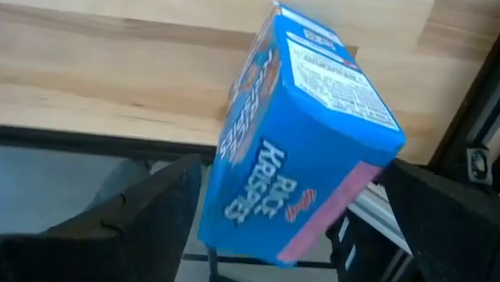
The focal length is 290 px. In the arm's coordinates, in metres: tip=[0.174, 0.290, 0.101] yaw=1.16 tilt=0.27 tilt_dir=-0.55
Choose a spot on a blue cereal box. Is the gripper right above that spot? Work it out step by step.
Blue cereal box: at (312, 138)
Spot straight below the gripper: (294, 170)
Gap right in the image ≈ 0.003 m
Gap up in the image ≈ 0.028 m
Image right, in the arm's axes = (cos(yaw), sin(yaw)) = (cos(1.16), sin(1.16)) = (0.399, 0.917)
Image up, in the arm's axes = (-sin(yaw), cos(yaw)) = (-0.917, 0.399)
Move = gap right × image right + gap up × image up = 0.003 × (0.399, 0.917) + 0.028 × (-0.917, 0.399) = (-0.024, 0.014) m
New position = tip + move = (0.174, 0.290) + (-0.024, 0.014) = (0.150, 0.304) m
Distance to move = √((-0.024)² + 0.014²) = 0.028 m
Lined up (within 0.02 m)? 0.028 ≥ 0.02, so no
